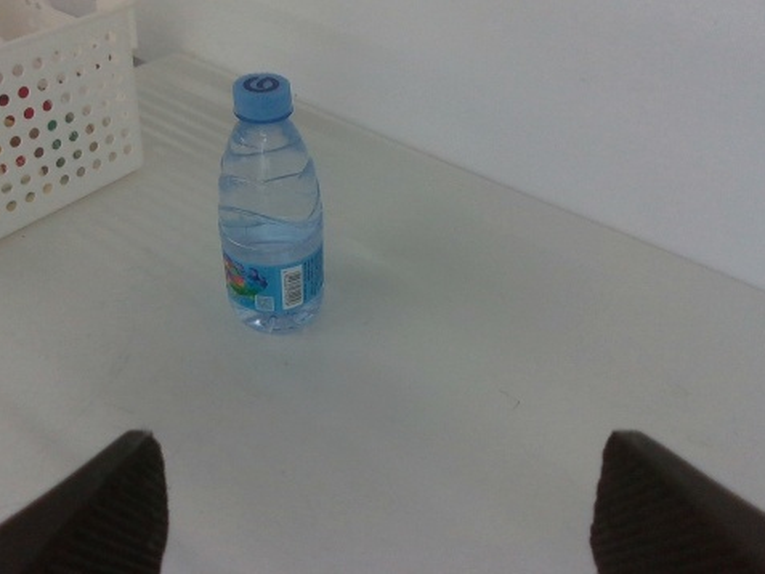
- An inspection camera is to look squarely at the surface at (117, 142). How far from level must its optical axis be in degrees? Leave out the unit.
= 6
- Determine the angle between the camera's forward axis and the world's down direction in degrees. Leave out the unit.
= 50
